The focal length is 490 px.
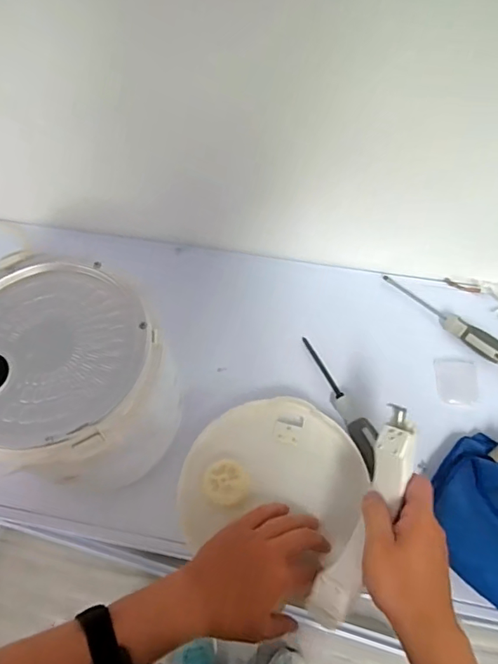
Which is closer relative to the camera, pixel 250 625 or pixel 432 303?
pixel 250 625

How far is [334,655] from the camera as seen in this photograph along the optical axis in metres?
1.343

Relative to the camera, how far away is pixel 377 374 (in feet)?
2.036

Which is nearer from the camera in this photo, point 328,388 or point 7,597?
point 328,388

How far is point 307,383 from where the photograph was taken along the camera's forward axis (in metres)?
0.621

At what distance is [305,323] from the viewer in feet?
2.185

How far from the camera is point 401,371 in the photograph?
0.626m

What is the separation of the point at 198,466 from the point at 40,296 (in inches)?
9.92

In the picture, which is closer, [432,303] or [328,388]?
[328,388]

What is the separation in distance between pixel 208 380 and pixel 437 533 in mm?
314

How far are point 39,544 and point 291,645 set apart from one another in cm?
77.0

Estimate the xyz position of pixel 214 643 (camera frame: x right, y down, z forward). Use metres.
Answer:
(-0.091, 0.820, 1.303)

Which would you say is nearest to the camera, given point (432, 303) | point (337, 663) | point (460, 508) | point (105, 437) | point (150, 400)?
point (105, 437)

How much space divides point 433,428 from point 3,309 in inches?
19.31

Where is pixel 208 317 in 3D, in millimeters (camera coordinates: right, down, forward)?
(-55, -20, 671)

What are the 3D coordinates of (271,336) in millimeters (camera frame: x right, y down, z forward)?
(30, 6, 661)

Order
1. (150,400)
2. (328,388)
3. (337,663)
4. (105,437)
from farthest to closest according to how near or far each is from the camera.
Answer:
(337,663) → (328,388) → (150,400) → (105,437)

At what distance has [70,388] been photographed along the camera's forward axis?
429 millimetres

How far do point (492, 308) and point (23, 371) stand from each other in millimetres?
575

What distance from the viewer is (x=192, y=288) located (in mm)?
685

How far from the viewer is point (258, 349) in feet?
2.147

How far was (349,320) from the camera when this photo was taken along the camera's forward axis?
0.665 m

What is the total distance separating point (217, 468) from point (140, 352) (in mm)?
181
